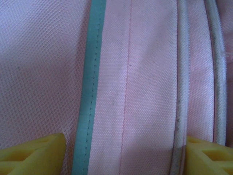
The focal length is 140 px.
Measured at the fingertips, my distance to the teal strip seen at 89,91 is 3.7 cm.
